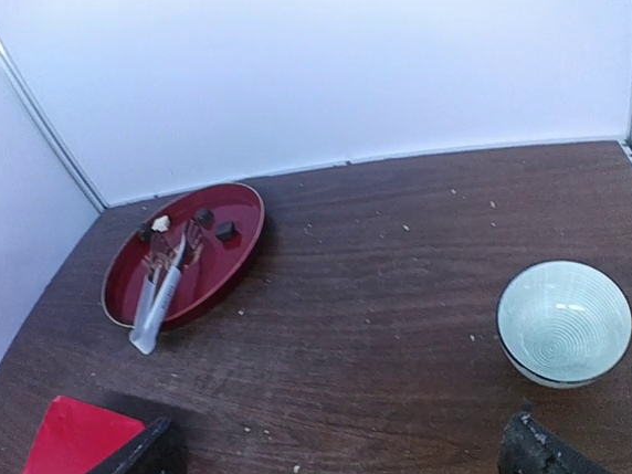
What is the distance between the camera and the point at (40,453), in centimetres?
I'd say 29.2 cm.
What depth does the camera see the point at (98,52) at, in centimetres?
Roughly 58.5 cm from the viewpoint.
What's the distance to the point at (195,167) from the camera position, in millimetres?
I'd estimate 729 mm.
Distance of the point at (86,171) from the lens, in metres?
I'd say 0.839 m.
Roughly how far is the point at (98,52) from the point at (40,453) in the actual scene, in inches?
The distance is about 26.5 in.
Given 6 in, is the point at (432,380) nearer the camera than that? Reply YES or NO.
NO
